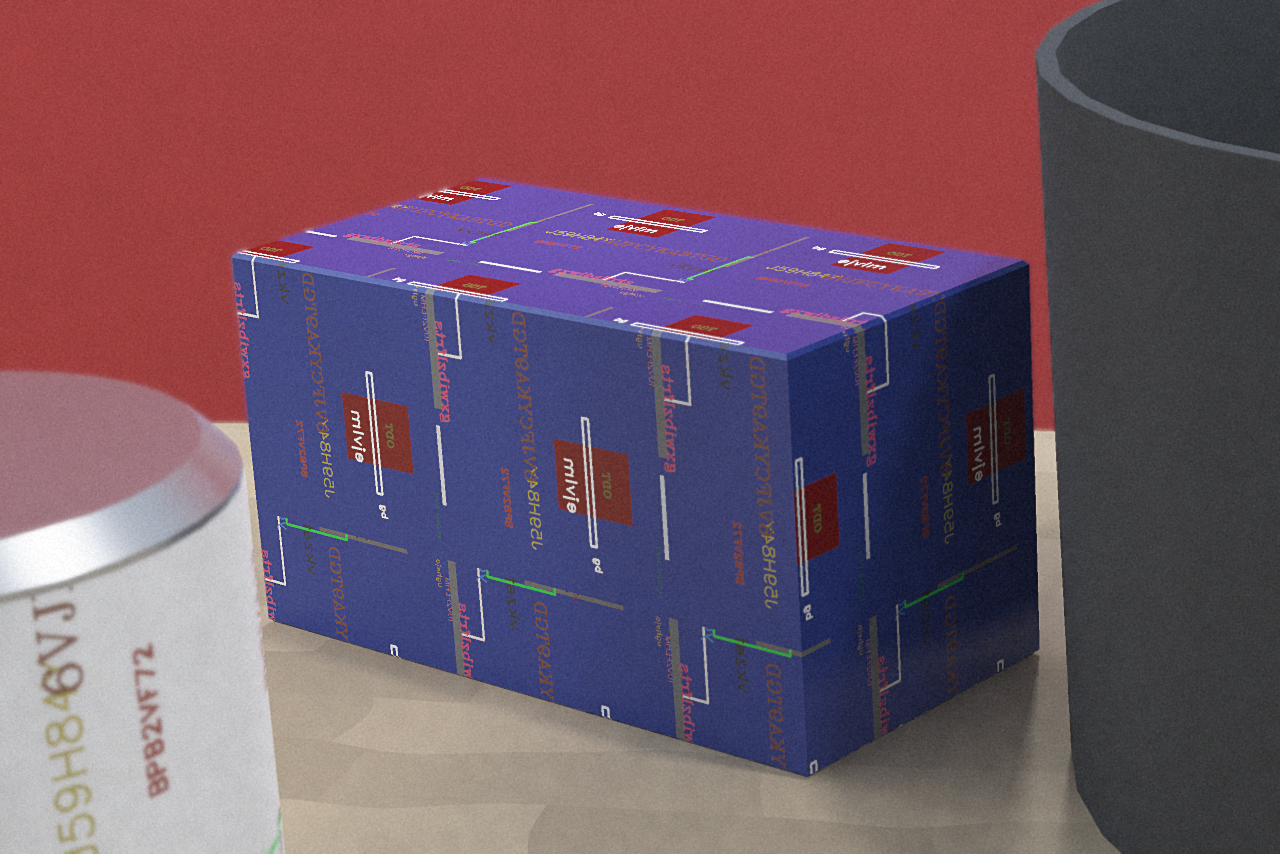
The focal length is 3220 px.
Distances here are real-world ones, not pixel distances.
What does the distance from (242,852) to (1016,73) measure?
8.452 feet

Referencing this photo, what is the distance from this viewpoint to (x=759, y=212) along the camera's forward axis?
2936mm

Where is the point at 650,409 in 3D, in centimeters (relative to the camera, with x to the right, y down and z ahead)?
(0.2, -0.3, 52.0)

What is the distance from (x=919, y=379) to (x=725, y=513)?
0.130 ft

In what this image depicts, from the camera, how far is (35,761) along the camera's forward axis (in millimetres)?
320

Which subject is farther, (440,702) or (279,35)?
(279,35)

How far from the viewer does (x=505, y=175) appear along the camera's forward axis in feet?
9.694

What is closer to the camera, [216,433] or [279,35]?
[216,433]

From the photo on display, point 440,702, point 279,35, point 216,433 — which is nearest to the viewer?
point 216,433

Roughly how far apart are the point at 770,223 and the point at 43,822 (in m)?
0.278

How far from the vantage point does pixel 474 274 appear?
1.823 ft

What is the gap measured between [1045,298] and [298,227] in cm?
69.3

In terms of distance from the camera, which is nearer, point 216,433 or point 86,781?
point 86,781

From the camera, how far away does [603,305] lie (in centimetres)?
53.1

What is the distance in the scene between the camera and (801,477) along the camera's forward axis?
0.505 metres

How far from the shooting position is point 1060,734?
0.530 meters

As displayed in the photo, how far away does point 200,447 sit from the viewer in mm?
343

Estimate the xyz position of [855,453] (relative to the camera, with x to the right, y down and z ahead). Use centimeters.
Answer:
(3.4, 0.4, 51.4)

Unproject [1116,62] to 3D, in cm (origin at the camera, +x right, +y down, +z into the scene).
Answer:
(7.8, -6.0, 52.7)

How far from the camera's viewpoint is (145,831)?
1.083ft

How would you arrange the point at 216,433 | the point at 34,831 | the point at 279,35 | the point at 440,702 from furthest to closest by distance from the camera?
1. the point at 279,35
2. the point at 440,702
3. the point at 216,433
4. the point at 34,831

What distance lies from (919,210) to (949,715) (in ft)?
7.867

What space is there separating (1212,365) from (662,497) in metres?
0.118
